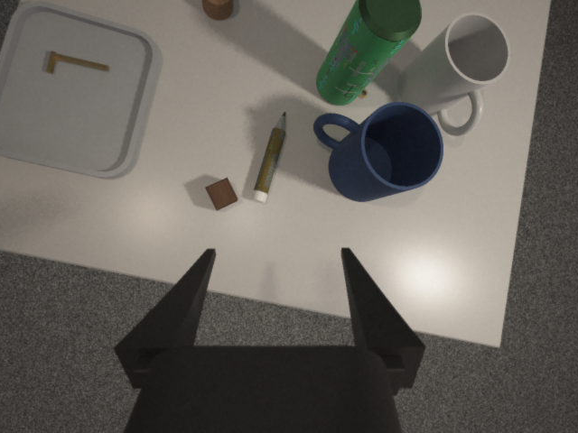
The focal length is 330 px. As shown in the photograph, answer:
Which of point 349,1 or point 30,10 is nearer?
point 30,10

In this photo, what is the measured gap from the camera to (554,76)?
1.382 meters

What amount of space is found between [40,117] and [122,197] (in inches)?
4.20

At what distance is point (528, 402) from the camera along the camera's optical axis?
125.4 centimetres

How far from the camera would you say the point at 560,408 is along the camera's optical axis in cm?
127.8

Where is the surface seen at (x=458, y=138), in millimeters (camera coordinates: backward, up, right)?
(-406, 97, 211)

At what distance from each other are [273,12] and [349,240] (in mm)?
274

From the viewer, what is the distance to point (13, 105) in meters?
0.318

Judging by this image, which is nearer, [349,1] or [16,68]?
[16,68]

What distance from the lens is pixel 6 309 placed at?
969 mm

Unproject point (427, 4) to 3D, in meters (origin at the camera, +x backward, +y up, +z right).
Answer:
(-0.411, 0.266, 0.174)

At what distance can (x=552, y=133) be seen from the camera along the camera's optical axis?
1.360 metres

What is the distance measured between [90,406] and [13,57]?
1.039 m

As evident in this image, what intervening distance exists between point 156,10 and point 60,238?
25.6 cm

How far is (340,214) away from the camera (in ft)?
1.221

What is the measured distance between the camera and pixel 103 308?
1014mm

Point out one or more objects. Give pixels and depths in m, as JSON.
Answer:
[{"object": "cube", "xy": [221, 194], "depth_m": 0.326}, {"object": "mug", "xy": [388, 148], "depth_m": 0.375}, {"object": "marker", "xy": [269, 161], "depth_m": 0.346}, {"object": "can", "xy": [366, 46], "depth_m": 0.267}, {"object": "tray", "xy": [72, 97], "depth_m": 0.328}, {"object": "hex key", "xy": [73, 60], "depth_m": 0.325}]
